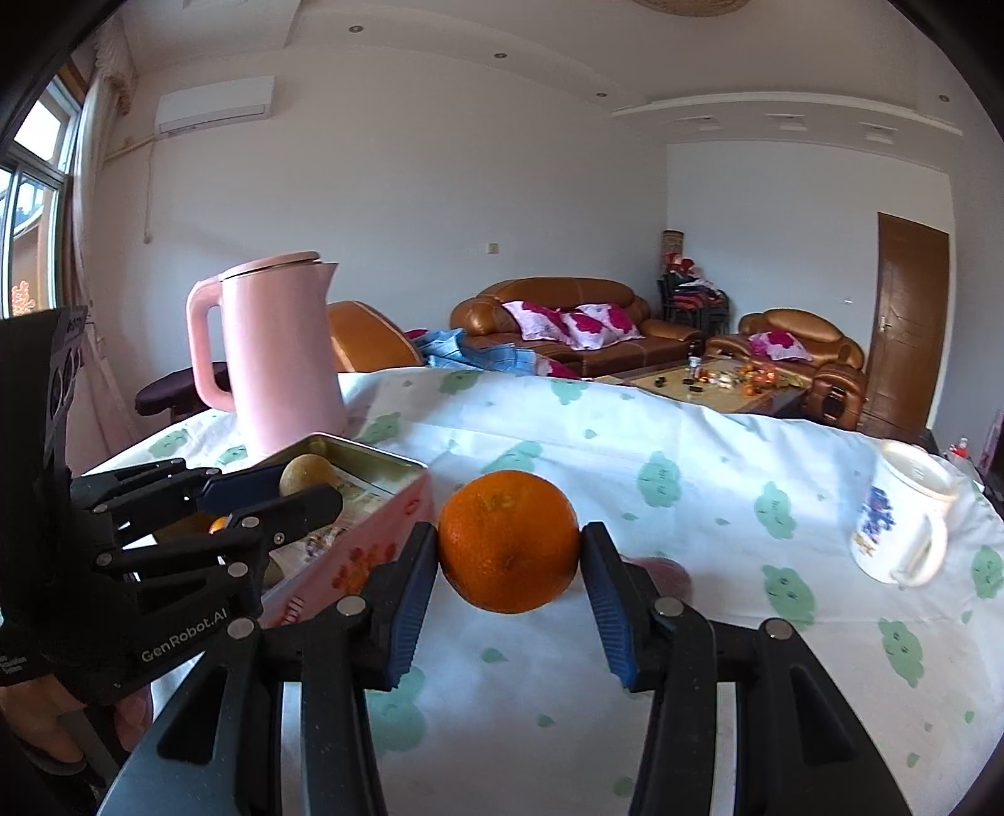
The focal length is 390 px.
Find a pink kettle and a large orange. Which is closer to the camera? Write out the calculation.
Pink kettle: pixel (283, 395), depth ≈ 36.5 cm
Large orange: pixel (507, 528), depth ≈ 10.5 cm
Compare the depths: 10.5 < 36.5
Closer: large orange
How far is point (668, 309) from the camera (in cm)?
373.6
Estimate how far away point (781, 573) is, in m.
0.23
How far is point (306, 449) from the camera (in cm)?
34.1
